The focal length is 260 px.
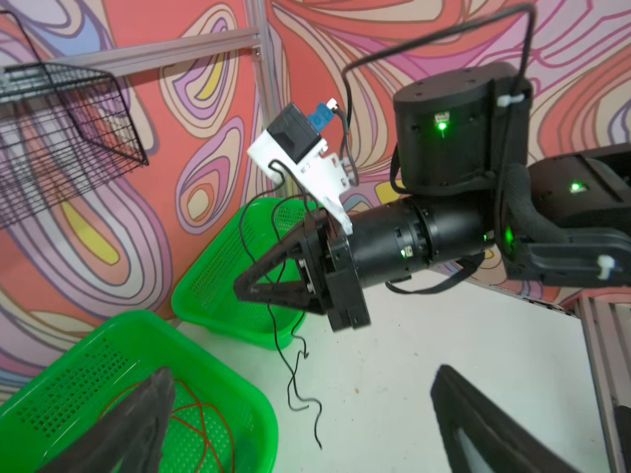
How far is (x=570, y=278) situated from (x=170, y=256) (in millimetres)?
605

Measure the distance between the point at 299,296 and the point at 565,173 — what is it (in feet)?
0.67

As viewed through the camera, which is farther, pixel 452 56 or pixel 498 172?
pixel 452 56

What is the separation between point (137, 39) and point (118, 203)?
25.1cm

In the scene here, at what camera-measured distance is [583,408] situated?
42.1 cm

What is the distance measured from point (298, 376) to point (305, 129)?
415 mm

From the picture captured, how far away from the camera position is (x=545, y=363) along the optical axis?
1.546ft

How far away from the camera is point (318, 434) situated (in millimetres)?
405

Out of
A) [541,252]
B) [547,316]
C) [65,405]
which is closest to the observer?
[541,252]

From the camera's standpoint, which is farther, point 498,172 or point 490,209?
point 490,209

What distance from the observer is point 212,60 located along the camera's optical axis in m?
0.52

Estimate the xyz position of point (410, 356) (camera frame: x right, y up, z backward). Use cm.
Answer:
(17.0, -20.2, -48.9)

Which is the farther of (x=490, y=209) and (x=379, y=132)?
(x=379, y=132)

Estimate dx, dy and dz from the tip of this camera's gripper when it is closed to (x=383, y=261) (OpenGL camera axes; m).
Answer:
(0.056, 0.032, -0.108)

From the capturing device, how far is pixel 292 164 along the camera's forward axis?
19.0 cm

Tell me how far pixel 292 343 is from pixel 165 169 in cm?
40.2

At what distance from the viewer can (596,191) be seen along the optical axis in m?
0.16

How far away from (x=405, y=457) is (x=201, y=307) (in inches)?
17.17

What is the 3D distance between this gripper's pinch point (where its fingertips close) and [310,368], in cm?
42.1

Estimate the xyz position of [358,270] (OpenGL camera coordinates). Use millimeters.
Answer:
(32, -24, -204)

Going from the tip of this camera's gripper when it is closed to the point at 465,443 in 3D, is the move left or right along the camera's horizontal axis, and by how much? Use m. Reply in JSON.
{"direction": "right", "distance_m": 0.050}

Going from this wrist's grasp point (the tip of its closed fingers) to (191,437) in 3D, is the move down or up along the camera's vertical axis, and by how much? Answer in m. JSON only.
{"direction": "down", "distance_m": 0.242}

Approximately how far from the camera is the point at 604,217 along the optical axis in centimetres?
15.7

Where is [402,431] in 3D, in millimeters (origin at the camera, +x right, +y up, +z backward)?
(129, -273, -406)

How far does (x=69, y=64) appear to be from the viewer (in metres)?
0.32

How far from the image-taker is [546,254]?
17.1 centimetres

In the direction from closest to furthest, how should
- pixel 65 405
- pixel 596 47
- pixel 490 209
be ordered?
pixel 490 209
pixel 596 47
pixel 65 405
